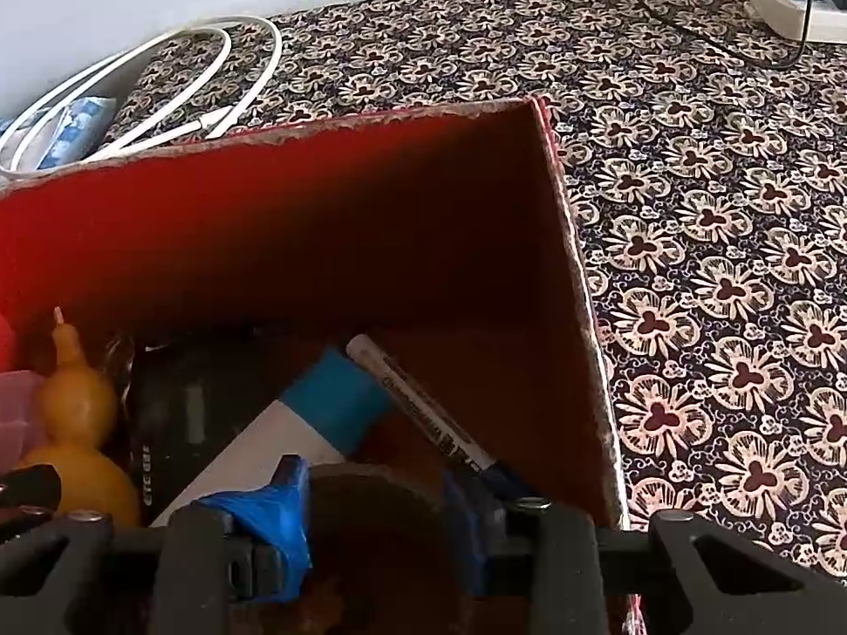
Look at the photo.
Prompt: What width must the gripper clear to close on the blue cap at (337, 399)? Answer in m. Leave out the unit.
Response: 0.034

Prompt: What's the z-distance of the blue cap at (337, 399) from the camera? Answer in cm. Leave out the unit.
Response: 25.1

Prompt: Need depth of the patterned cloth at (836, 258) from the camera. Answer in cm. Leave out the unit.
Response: 28.6

